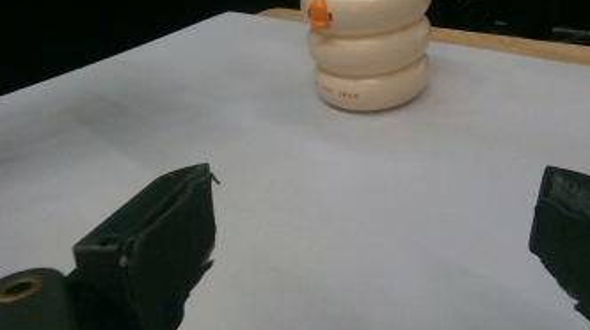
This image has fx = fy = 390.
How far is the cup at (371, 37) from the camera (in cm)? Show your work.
True span ≈ 9.5 cm
Opposite edges: (308, 37), (429, 37)
Apparent span = 429 − 308 = 121 px
Distance from the camera = focal length × true span ÷ apparent span = 390 × 9.5 ÷ 121 = 30.6 cm
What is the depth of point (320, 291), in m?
0.192
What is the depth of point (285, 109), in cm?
34.9
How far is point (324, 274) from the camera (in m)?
0.200
